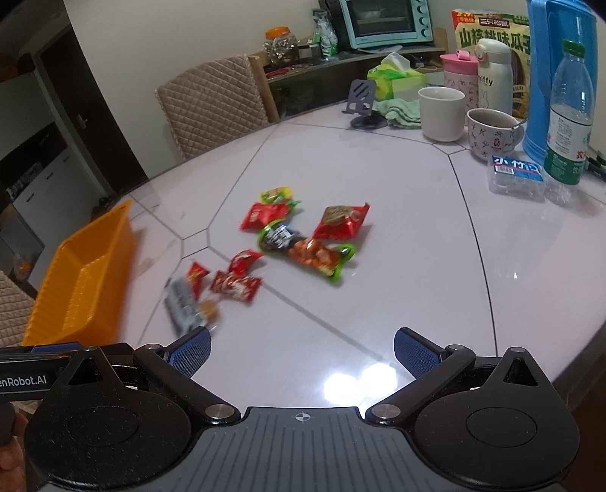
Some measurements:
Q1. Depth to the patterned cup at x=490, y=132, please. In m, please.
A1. Approximately 0.311 metres

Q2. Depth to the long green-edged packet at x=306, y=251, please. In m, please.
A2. Approximately 0.294 metres

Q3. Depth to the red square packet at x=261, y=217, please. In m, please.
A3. Approximately 0.357 metres

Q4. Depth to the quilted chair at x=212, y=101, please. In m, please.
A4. Approximately 1.051 metres

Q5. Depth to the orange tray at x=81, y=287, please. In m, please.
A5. Approximately 0.417 metres

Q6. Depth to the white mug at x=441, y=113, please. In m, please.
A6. Approximately 0.379 metres

